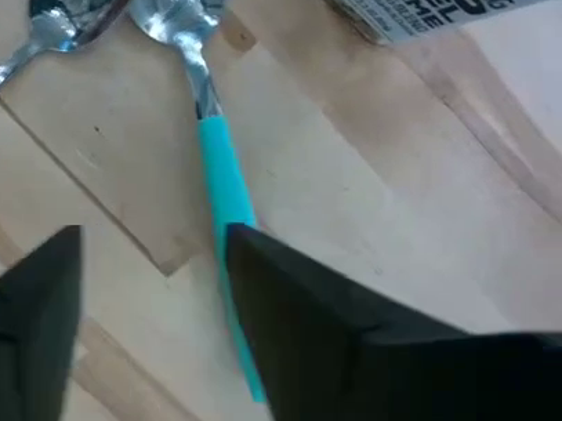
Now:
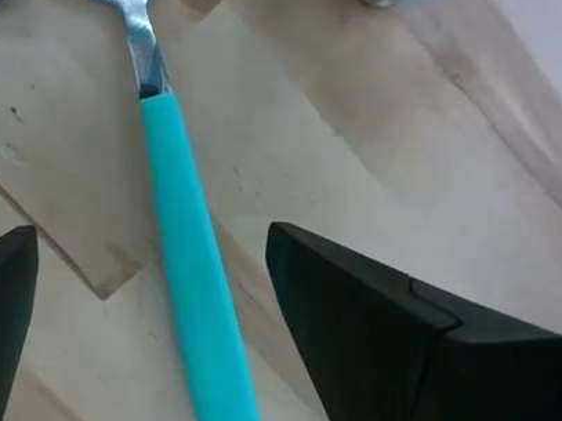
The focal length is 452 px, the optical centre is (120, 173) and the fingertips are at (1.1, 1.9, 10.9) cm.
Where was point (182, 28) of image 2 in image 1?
[228, 63]
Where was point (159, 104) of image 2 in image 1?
[214, 123]
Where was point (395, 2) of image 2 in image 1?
[391, 41]
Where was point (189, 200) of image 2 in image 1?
[238, 198]
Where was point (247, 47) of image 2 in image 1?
[278, 76]
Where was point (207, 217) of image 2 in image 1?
[252, 211]
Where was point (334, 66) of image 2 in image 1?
[346, 91]
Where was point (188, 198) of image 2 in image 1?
[237, 196]
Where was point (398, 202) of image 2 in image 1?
[401, 197]
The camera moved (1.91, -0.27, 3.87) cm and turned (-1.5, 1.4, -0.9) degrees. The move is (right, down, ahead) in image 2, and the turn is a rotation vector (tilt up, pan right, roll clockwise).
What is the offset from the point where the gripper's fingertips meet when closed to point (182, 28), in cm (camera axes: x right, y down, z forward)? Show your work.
Match in image 1: (228, 63)
Lens distortion: small
With the camera's turn undone = (228, 63) rotated by (1.5, -1.4, 0.9) degrees = (219, 53)
Disparity in x = 219 - 182 = 37 px
Pixels from centre = 219 - 120 = 99 px
Depth = (focal length * move right - pixels from centre * move ahead) / disparity = (452 * 1.91 - 99 * 3.87) / 37 = (863.32 - 383.13) / 37 = 480.19 / 37 = 13.0 cm
Right of the camera = (x - centre x) * depth / focal length = (182 - 120) * 13.0 / 452 = 1.8 cm
Down from the camera = (y - centre y) * depth / focal length = (28 - 173) * 13.0 / 452 = -4.2 cm
From the fingertips = (right, down, depth) - fingertips = (1.8, -4.2, 13.0) - (1.1, 1.9, 10.9) = (0.7, -6.1, 2.1) cm
Between the fingers? no
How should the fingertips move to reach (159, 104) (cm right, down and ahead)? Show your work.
Match in image 1: (214, 123)
Lens distortion: small
With the camera's turn undone = (214, 123) rotated by (1.5, -1.4, 0.9) degrees = (204, 113)
Disparity in x = 204 - 159 = 45 px
Pixels from centre = 204 - 120 = 84 px
Depth = (focal length * move right - pixels from centre * move ahead) / disparity = (452 * 1.91 - 84 * 3.87) / 45 = (863.32 - 325.08) / 45 = 538.24 / 45 = 12.0 cm
Right of the camera = (x - centre x) * depth / focal length = (159 - 120) * 12.0 / 452 = 1.0 cm
Down from the camera = (y - centre y) * depth / focal length = (104 - 173) * 12.0 / 452 = -1.8 cm
From the fingertips = (right, down, depth) - fingertips = (1.0, -1.8, 12.0) - (1.1, 1.9, 10.9) = (-0.1, -3.7, 1.1) cm
Between the fingers? no
